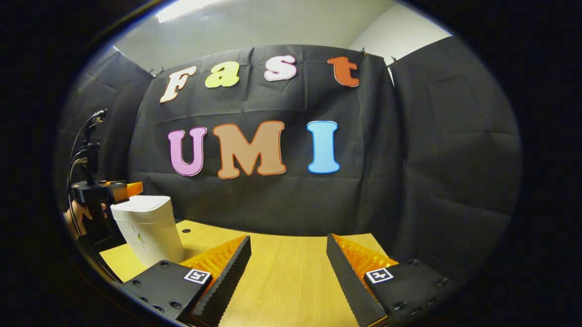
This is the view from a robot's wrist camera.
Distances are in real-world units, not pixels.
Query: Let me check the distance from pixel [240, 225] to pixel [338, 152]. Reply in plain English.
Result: Just about 66.8 cm.
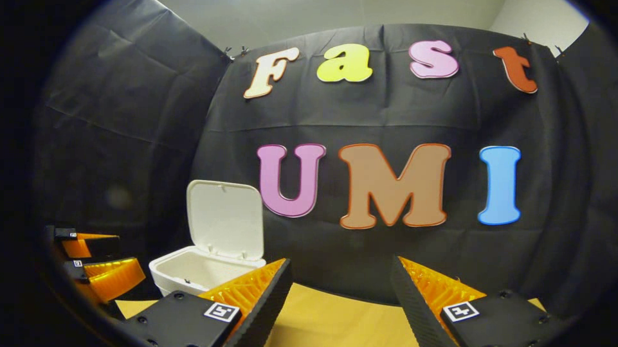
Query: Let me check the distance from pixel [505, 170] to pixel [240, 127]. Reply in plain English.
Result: Just about 102.4 cm.
